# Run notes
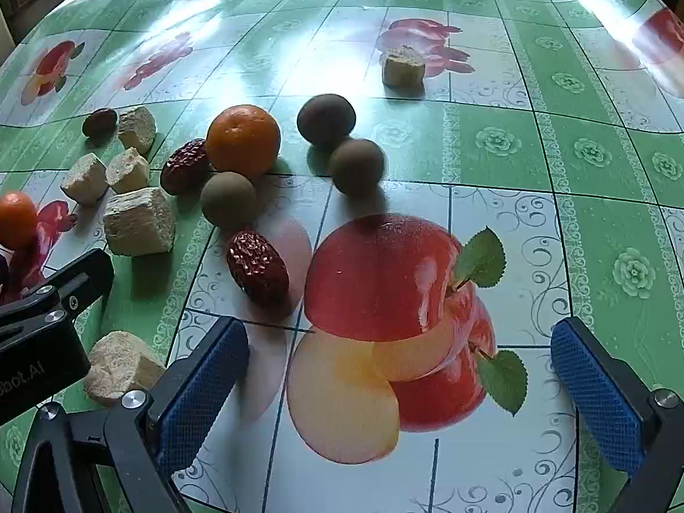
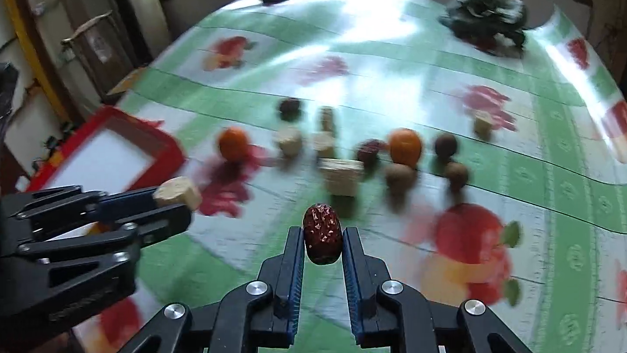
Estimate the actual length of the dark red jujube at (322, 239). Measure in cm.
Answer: My estimate is 2.9 cm.
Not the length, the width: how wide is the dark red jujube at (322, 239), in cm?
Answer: It's about 1.7 cm across.
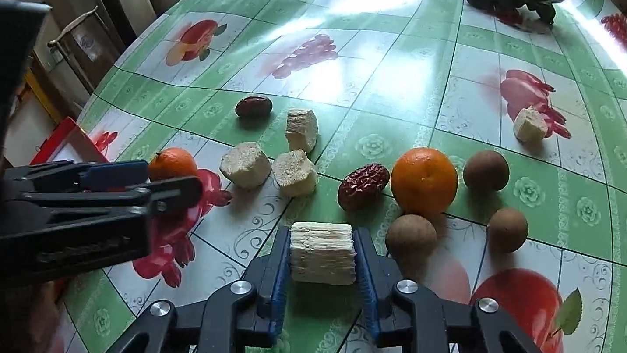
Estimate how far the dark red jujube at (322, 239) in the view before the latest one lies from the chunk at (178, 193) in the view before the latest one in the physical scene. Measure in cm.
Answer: approx 9.9 cm
